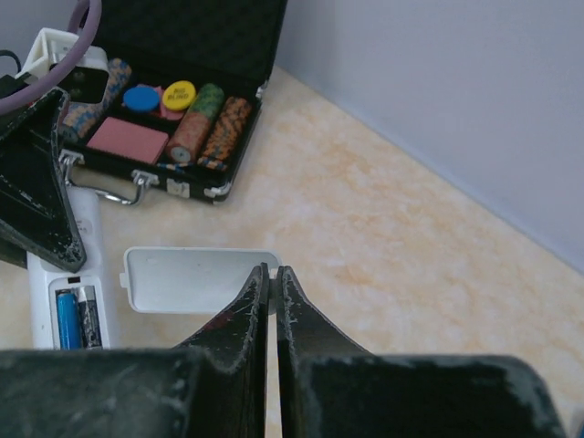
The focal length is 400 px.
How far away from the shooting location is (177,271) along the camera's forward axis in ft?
0.492

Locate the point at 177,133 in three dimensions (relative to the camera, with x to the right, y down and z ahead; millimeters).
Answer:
(-151, -112, 517)

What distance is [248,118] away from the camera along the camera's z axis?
0.576 m

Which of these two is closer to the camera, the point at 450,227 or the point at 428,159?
the point at 450,227

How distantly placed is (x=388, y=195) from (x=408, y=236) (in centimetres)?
7.2

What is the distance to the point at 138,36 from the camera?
1.960 feet

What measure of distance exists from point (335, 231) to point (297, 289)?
0.412 meters

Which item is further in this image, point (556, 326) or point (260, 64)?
point (260, 64)

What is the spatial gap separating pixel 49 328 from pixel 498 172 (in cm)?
58.5

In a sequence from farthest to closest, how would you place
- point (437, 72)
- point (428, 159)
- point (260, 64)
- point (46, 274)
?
1. point (428, 159)
2. point (260, 64)
3. point (437, 72)
4. point (46, 274)

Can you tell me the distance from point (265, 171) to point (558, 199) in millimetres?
410

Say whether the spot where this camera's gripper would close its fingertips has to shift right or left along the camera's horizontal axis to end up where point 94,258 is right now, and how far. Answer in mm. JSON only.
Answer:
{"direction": "left", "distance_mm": 119}

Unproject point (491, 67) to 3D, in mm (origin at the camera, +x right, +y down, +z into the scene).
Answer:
(257, -196, 511)

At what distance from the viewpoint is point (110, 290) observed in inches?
9.83

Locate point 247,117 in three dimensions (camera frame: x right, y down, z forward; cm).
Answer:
(-6.5, -14.9, 57.7)

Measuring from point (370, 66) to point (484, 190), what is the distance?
10.25 inches

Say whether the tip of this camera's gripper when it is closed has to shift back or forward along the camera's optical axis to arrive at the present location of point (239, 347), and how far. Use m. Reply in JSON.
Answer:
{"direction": "back", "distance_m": 0.070}

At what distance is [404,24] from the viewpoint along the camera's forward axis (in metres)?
0.551

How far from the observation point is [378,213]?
56.0 cm

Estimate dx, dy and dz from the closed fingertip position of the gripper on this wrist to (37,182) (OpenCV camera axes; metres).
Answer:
(-0.147, -0.043, 0.086)

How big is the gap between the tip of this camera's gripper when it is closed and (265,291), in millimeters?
31

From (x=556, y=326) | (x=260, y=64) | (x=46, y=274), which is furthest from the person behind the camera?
(x=260, y=64)

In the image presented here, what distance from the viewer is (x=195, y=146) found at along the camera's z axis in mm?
515

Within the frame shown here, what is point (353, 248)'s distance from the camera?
1.688ft

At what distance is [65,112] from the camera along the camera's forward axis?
0.264m

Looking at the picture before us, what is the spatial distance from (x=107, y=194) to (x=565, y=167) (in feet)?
1.930

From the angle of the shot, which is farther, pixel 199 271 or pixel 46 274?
pixel 46 274
